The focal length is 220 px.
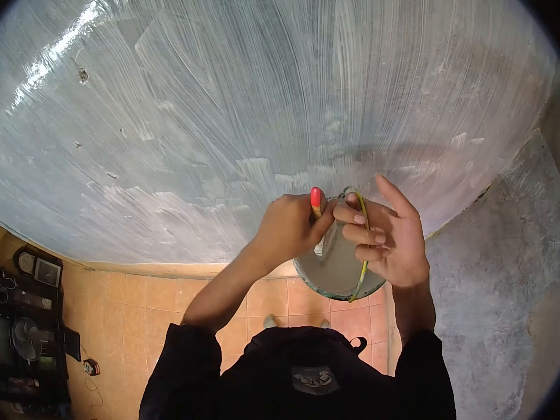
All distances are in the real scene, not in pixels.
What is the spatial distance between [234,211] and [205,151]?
25.2cm

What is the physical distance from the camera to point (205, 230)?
718 millimetres

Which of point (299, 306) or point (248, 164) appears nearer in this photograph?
point (248, 164)

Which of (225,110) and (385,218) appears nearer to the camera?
(385,218)

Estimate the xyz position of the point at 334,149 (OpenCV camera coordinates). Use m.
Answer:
(0.106, -0.117, 0.395)

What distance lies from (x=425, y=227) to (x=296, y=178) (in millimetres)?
703

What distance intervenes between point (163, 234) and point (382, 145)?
76.8 centimetres

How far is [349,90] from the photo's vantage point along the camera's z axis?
273mm

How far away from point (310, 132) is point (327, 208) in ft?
0.486

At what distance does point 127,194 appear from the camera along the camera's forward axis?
48.1 cm

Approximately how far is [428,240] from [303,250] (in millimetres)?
930

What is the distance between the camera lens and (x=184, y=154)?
38.2 centimetres

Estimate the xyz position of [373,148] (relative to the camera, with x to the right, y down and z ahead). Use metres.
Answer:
(0.187, -0.122, 0.390)

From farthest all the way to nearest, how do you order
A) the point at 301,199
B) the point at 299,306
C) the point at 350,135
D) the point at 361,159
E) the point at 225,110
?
the point at 299,306 > the point at 361,159 > the point at 350,135 > the point at 225,110 > the point at 301,199

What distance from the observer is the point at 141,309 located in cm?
138.4

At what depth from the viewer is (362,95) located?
0.278 meters

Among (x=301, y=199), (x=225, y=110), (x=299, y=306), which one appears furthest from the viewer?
(x=299, y=306)

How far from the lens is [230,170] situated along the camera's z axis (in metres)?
0.442

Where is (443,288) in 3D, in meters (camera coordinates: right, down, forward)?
(0.780, 0.358, 0.746)

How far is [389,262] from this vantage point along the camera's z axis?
0.748 feet

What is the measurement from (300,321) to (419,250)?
1362 mm

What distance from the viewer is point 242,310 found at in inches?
55.87
